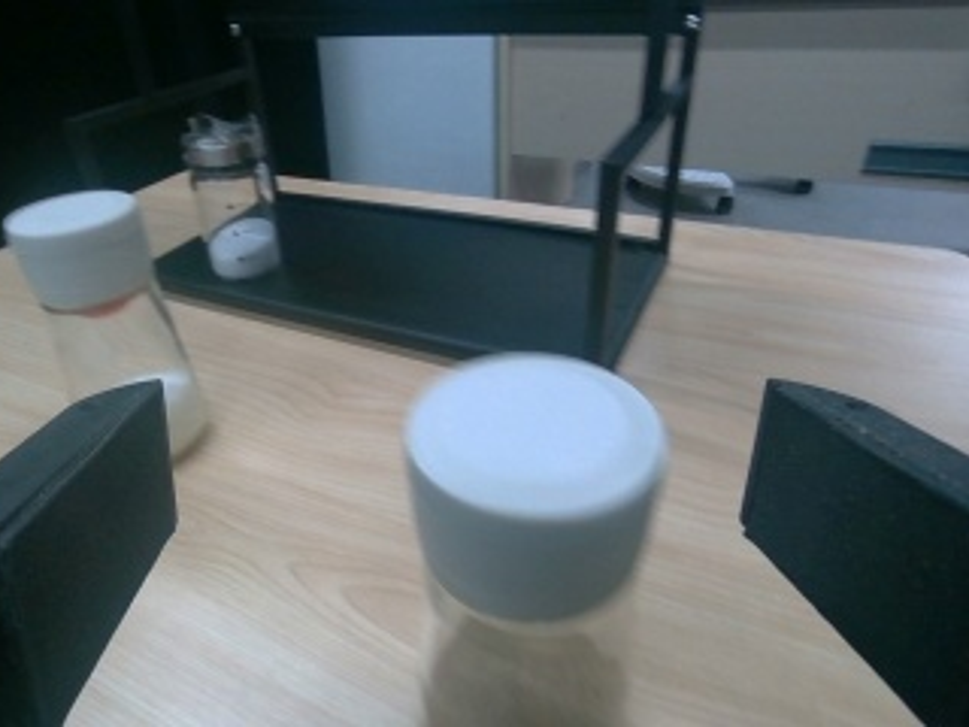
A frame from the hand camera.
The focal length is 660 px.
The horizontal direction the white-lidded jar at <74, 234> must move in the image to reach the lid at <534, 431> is right.
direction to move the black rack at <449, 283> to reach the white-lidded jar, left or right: left
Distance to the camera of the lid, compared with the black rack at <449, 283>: closer.
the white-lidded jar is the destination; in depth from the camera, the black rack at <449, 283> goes closer
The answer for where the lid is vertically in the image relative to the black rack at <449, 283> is down.
